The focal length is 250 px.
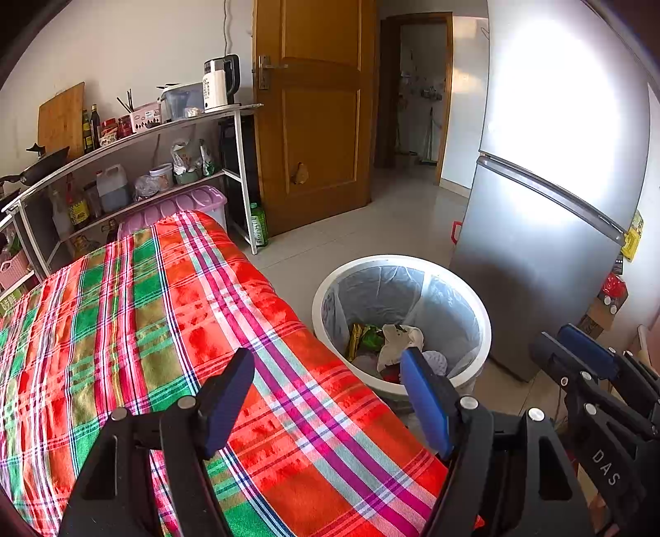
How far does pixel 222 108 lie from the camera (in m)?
0.730

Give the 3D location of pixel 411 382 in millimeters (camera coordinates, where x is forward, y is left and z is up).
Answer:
(98, -36, -41)

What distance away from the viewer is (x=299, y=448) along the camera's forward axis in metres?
0.147

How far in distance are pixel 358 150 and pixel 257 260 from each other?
2.976ft

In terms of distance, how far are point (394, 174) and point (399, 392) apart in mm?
2680

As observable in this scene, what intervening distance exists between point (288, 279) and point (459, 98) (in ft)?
7.323

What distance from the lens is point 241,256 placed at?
13.09 inches

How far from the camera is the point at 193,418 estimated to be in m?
0.064

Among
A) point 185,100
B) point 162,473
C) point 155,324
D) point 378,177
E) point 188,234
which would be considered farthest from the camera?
point 378,177

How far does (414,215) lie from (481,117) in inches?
49.03

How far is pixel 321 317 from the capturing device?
0.304 meters

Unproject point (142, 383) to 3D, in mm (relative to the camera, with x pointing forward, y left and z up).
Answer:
(173, 167, -89)

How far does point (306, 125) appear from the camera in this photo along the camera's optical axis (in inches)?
43.79

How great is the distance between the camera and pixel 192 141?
941 mm

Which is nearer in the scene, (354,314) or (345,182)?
(354,314)

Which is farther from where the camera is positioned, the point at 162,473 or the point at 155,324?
the point at 155,324

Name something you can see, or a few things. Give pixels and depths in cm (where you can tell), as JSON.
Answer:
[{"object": "wooden door", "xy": [313, 108], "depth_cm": 106.7}, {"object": "metal shelf", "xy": [136, 165], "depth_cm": 92.6}, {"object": "white round bin", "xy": [485, 326], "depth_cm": 28.2}, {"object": "silver fridge", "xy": [553, 186]}, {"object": "plaid tablecloth", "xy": [144, 313], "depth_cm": 23.6}]

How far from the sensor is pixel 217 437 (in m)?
0.064
